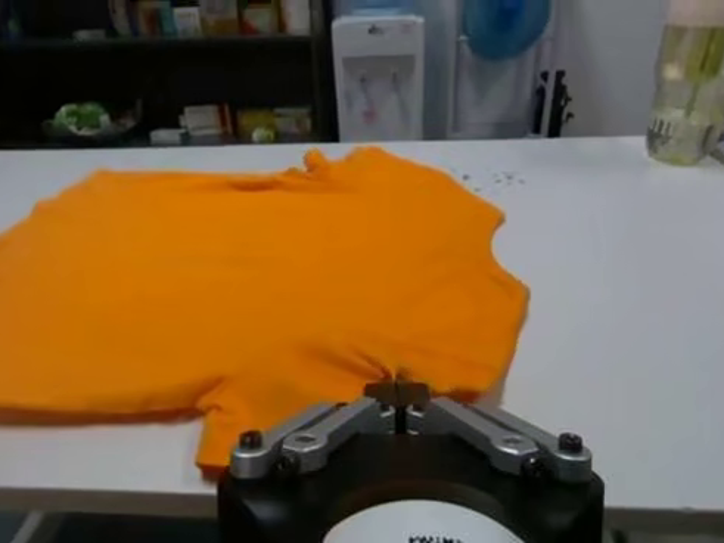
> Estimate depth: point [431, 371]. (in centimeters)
Estimated at 31.8 cm.
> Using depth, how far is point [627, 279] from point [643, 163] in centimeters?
It comes to 30.2 cm.
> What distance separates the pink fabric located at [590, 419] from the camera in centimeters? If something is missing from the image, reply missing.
missing
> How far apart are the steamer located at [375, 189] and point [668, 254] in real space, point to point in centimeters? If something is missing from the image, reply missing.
missing
